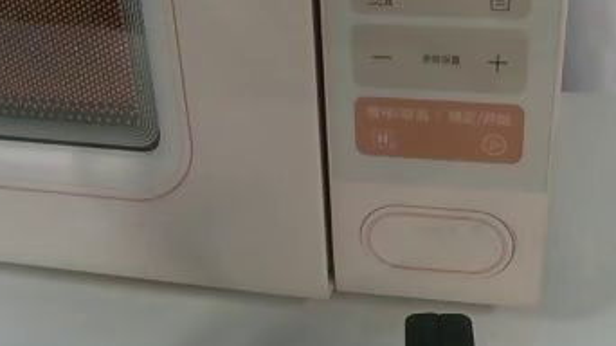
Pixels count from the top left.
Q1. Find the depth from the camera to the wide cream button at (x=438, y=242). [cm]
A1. about 26.6 cm

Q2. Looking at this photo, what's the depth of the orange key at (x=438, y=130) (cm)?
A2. about 24.7 cm

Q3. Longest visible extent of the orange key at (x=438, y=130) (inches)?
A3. about 2.3 in

